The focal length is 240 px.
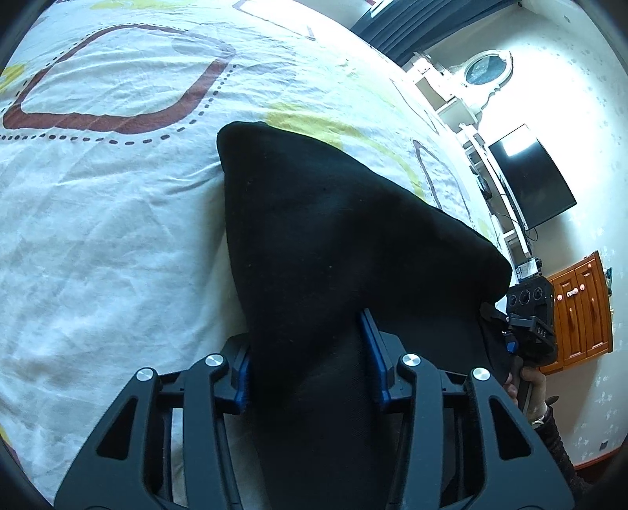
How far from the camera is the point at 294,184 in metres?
0.099

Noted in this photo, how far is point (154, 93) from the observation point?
11.8 cm

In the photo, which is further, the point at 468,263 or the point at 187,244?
the point at 468,263

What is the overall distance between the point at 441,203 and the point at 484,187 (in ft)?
5.461

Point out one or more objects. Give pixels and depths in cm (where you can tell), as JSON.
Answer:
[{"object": "patterned bed sheet", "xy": [118, 243], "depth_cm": 8.2}, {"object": "dark TV", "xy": [534, 177]}, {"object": "orange wooden cabinet", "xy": [581, 314]}]

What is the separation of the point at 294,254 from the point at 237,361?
0.146 feet

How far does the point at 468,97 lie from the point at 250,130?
9.126 ft

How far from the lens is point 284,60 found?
0.260 meters

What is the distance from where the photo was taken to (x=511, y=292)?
0.832 ft

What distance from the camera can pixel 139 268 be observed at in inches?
3.36

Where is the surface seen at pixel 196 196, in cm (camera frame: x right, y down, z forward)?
(-6.1, -3.1, 11.4)

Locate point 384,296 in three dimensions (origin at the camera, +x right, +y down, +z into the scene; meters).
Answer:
(0.036, 0.021, 0.119)

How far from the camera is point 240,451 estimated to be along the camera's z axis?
8.0 cm

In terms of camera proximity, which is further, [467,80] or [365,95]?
[467,80]

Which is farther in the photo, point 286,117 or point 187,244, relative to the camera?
point 286,117

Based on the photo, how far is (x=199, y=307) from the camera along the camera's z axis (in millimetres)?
96

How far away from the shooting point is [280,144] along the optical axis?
0.343ft

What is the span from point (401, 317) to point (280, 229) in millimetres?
85
